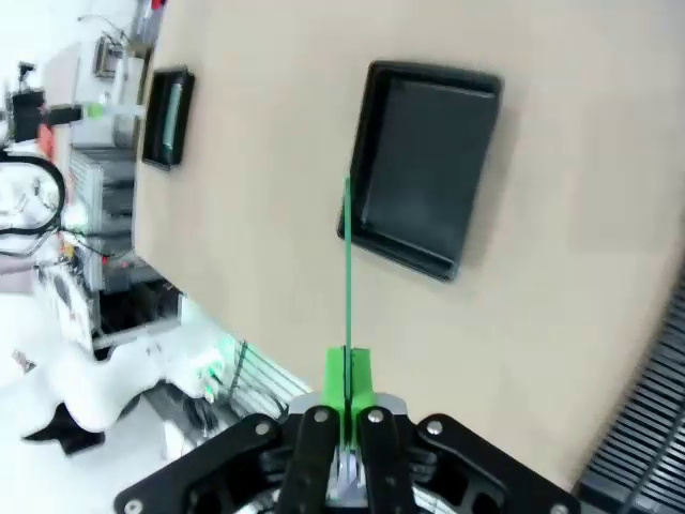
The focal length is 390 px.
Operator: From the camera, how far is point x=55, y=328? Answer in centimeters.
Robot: 256.4
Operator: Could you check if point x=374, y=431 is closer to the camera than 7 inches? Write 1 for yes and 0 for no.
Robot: 1
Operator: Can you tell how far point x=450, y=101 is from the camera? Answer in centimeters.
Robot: 33.1
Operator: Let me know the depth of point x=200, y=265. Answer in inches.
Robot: 24.8
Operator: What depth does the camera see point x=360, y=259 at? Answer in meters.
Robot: 0.424
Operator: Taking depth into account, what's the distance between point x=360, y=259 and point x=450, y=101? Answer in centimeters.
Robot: 19.5
